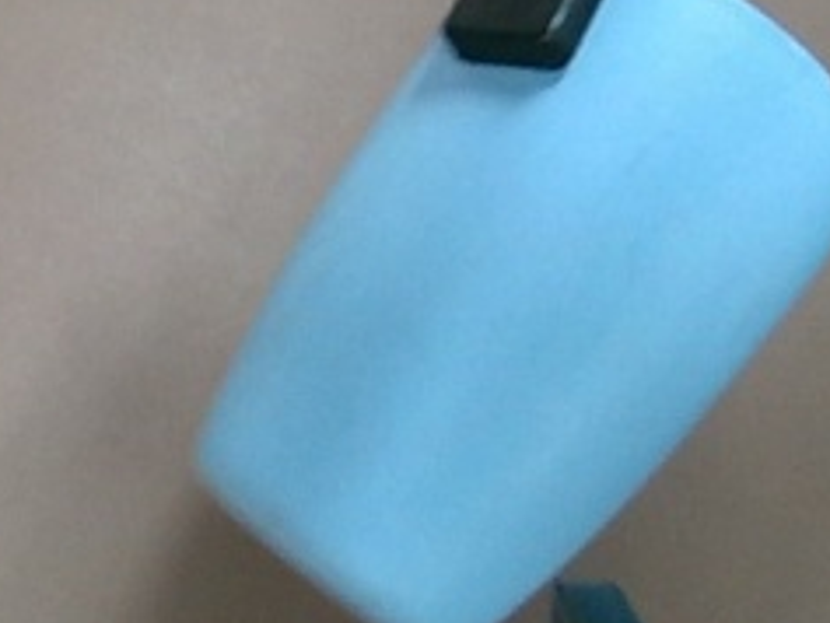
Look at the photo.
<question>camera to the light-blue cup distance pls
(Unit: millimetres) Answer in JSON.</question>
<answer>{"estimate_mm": 200}</answer>
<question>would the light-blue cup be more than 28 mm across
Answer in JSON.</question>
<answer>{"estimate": true}</answer>
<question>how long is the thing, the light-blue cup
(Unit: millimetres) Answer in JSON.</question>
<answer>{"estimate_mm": 109}</answer>
